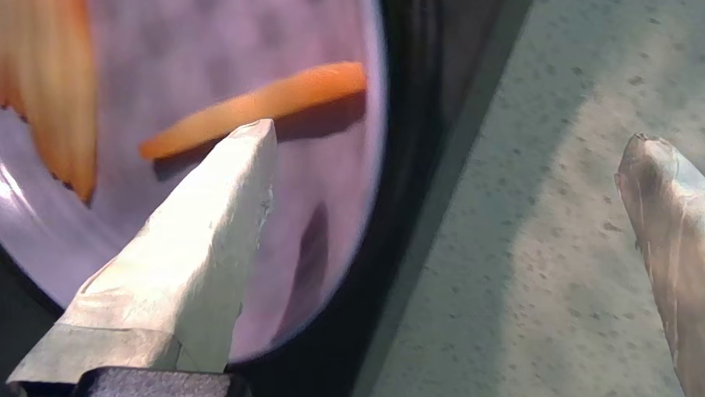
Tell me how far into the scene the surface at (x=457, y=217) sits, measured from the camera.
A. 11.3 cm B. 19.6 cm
B. 19.6 cm
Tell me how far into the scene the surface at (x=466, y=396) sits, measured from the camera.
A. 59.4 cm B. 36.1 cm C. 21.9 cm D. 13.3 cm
C. 21.9 cm
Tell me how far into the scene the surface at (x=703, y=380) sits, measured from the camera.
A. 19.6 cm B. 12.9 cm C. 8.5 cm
C. 8.5 cm
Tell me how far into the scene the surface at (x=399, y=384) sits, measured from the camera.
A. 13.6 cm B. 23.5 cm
B. 23.5 cm
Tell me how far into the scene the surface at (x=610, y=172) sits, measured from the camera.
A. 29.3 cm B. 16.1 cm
B. 16.1 cm
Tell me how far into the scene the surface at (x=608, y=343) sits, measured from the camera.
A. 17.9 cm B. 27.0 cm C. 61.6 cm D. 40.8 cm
A. 17.9 cm
